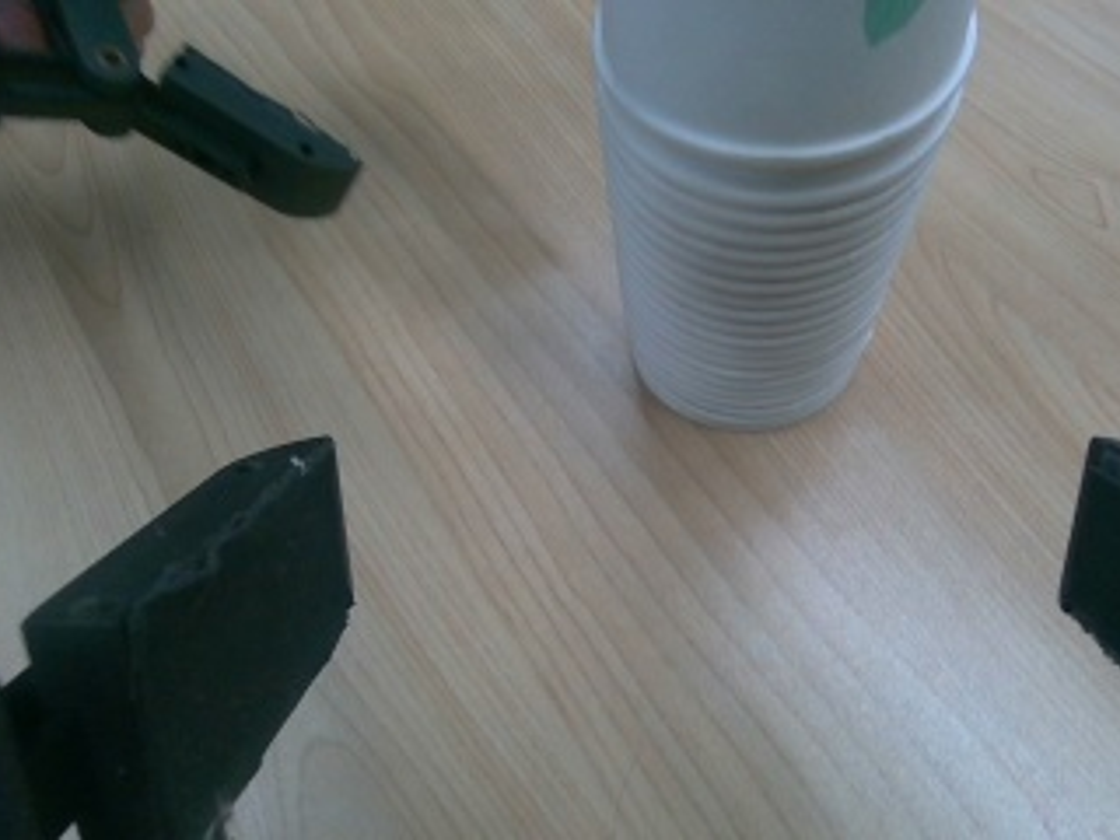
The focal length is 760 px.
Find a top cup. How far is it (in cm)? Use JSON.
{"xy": [757, 78], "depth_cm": 11.9}
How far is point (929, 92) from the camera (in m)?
0.125
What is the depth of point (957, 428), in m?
0.219
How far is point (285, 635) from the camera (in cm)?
7.5
